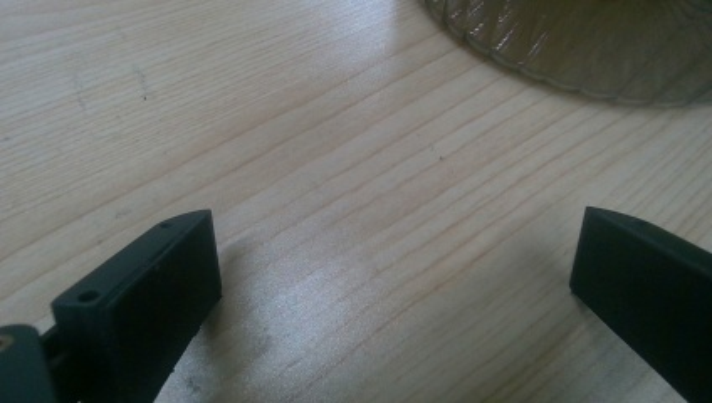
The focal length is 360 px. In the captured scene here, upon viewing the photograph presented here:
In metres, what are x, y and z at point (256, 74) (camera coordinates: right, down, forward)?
(-0.035, -0.045, 0.130)

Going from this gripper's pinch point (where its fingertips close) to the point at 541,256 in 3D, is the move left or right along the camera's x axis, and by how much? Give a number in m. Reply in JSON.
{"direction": "right", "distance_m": 0.042}

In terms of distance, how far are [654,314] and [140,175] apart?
0.438 feet

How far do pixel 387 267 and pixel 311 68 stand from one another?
7.8 centimetres

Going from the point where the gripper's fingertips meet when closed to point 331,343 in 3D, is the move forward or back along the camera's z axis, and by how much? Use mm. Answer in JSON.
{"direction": "back", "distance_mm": 21}

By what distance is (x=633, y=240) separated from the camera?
7.0cm

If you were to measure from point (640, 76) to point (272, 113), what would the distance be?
0.412ft

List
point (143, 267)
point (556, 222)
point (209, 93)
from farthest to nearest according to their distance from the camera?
point (209, 93) → point (556, 222) → point (143, 267)

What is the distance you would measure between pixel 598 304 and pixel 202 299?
0.09 metres

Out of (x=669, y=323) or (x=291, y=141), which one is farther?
(x=291, y=141)

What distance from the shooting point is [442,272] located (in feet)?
0.33

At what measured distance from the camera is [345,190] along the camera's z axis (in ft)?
0.36

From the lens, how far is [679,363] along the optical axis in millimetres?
64

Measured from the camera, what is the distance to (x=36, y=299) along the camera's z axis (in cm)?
9.5

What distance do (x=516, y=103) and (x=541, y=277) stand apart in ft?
0.20

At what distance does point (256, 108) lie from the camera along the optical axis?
124 millimetres

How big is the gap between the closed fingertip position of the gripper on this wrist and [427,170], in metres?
0.02

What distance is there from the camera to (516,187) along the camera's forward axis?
0.11 metres

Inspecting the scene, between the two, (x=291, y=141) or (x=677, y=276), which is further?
(x=291, y=141)

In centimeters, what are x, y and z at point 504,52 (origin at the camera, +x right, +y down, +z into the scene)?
(5.4, -5.3, 13.1)

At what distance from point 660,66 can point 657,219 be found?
2.14 inches

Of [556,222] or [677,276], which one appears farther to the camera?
[556,222]

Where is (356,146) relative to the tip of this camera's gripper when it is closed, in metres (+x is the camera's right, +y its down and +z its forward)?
(-0.010, -0.024, 0.004)

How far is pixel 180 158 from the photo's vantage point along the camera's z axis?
11.4 cm

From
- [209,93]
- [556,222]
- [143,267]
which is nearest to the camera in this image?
[143,267]

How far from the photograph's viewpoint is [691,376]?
62mm

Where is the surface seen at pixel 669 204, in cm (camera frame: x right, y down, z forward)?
(9.5, 0.1, 10.9)
